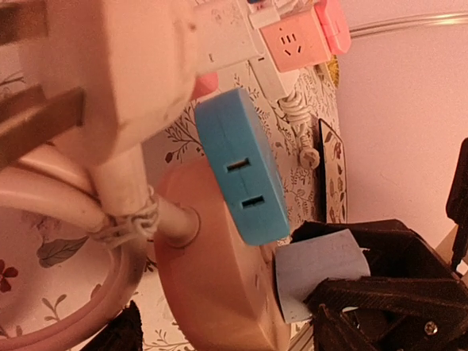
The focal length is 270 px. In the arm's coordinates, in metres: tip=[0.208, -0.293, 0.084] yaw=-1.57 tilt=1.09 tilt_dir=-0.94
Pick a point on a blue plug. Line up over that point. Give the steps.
Blue plug: pixel (232, 136)
Going straight down, the gripper lands at: (228, 323)
Gap right in the image ~ -0.019 m
Gap up in the image ~ 0.063 m
Image right, in the arm's axes = (cos(yaw), sin(yaw)) = (cos(-1.57), sin(-1.57)) = (0.001, -1.000)
Image up, in the arm's axes = (-sin(yaw), cos(yaw)) = (1.000, 0.001)
Move = gap right * image right + gap up * image up = -0.019 * (0.001, -1.000) + 0.063 * (1.000, 0.001) = (0.063, 0.019) m
New position = tip + move = (0.208, -0.293) + (0.063, 0.019) = (0.271, -0.274) m
Length of the move = sqrt(0.063**2 + 0.019**2) = 0.066 m
Lined up already (within 0.02 m)? 0.066 >= 0.02, so no
